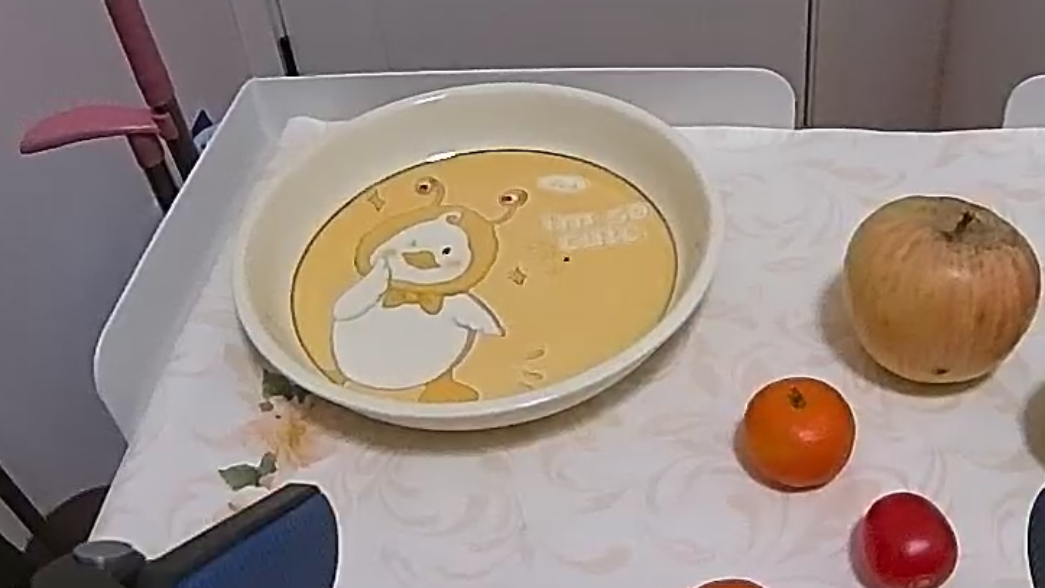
Would the red cherry tomato seen at (905, 545) overhang the gripper more than the russet apple does?
Answer: no
Would a sleeve tailored to the russet apple be too loose on the red cherry tomato seen at (905, 545)?
Answer: yes
If only the right half of the picture were blacked out, would the russet apple be mostly blacked out too?
Answer: yes
With the gripper at the image centre, which of its sides is more likely to bump the russet apple, right or left?
Answer: right
